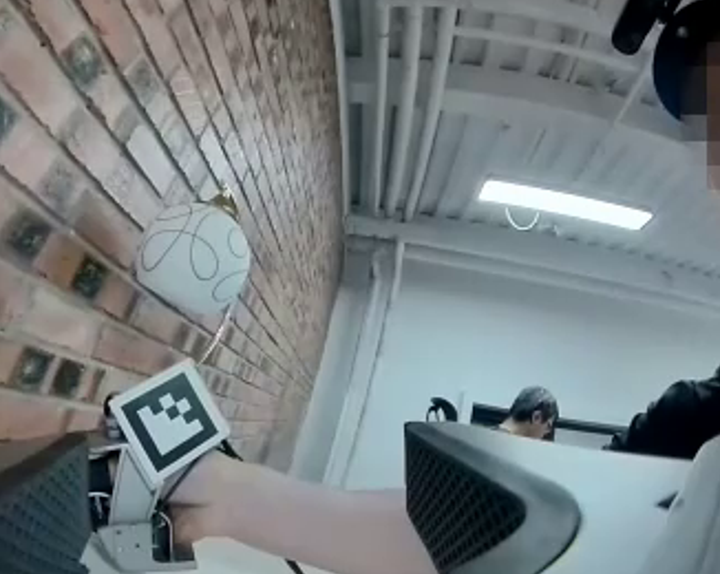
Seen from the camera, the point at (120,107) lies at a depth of 11 inches.
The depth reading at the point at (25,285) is 8 inches.
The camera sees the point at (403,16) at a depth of 52 inches.
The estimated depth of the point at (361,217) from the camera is 112 inches.
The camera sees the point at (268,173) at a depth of 32 inches.
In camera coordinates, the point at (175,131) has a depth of 16 inches.
